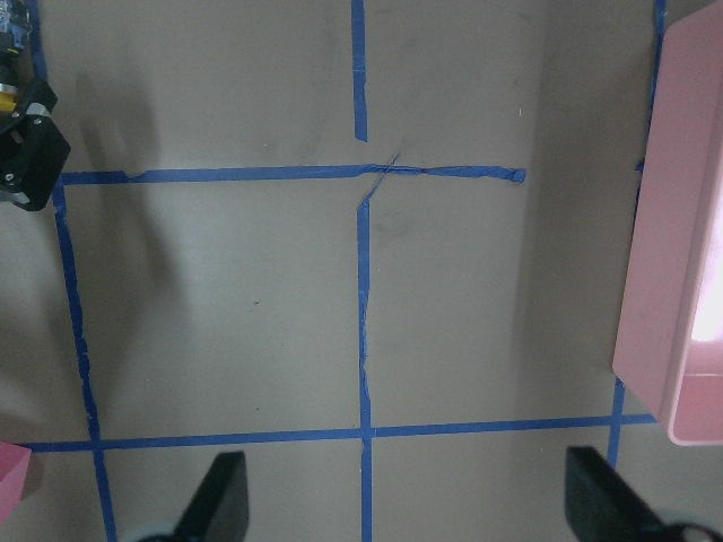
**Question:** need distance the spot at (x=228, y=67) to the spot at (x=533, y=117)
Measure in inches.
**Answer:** 9.6

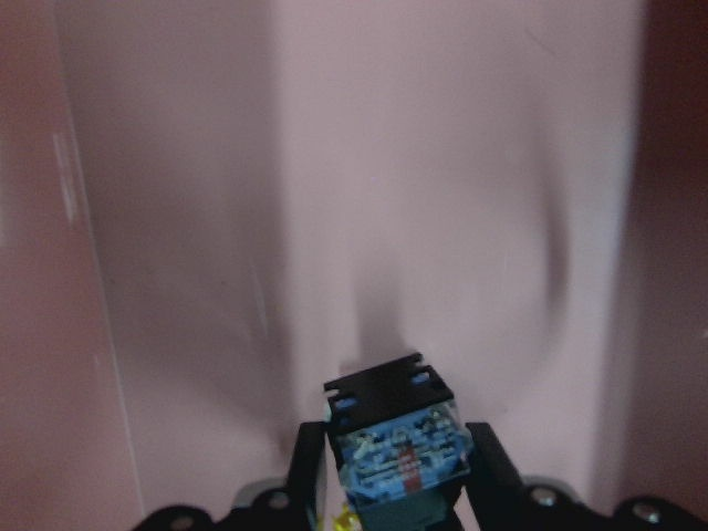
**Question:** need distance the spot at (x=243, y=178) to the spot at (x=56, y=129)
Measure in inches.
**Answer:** 2.0

